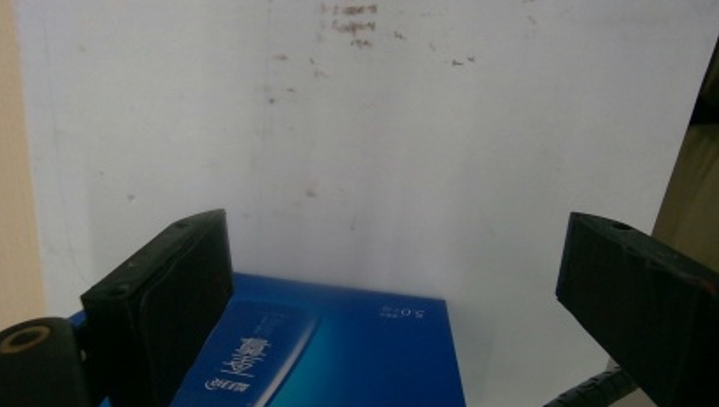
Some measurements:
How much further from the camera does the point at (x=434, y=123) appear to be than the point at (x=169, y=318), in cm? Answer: roughly 21.1 centimeters
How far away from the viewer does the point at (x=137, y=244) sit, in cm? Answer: roughly 32.8 centimeters
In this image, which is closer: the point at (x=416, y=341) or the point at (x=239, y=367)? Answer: the point at (x=239, y=367)
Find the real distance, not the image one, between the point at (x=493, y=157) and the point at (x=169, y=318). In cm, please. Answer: roughly 25.5 centimeters
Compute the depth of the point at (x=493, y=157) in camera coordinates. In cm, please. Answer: roughly 27.8 centimeters
